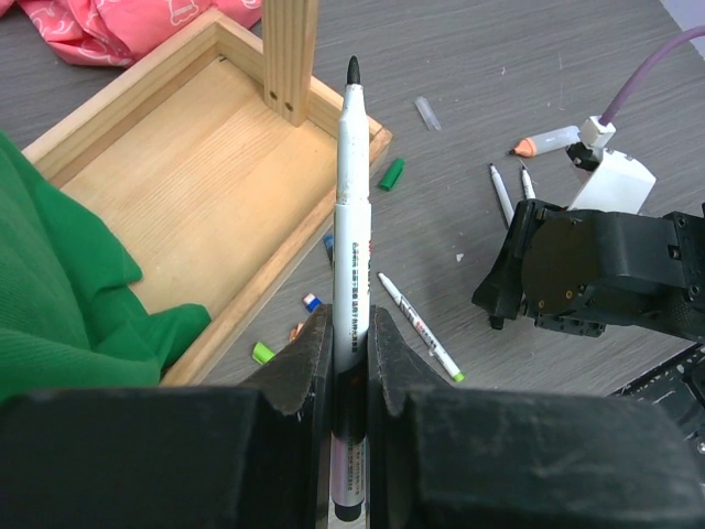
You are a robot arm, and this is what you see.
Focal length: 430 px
### Depth difference? the spot at [462, 39] vs. the spot at [267, 186]. Answer in a sentence.
It's 11.9 cm deeper.

### closest to cam between the spot at [659, 214] and the spot at [440, 309]? Answer in a sentence.
The spot at [440, 309] is nearer.

### distance from camera to the spot at [174, 175]? Tell me briefly.
Approximately 42.7 cm.

### Give me the range from the camera to the spot at [554, 245]. Tell me briefly.
Estimated at 24.5 cm.

### At what distance from the camera does the spot at [164, 35] appear? Tell me briefly.
41.5 cm, roughly.

### How distant is the spot at [440, 309] from the spot at [462, 39]? Answer in a sentence.
I get 36.5 cm.

